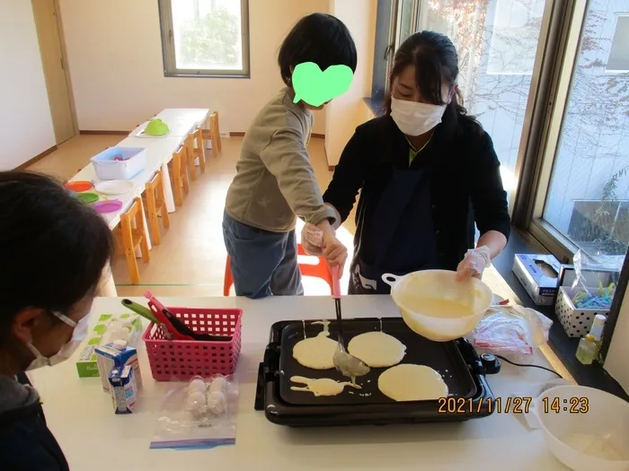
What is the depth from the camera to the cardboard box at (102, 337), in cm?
123.9
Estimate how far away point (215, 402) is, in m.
1.017
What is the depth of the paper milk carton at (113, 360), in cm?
104.8
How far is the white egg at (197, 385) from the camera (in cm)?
106.4
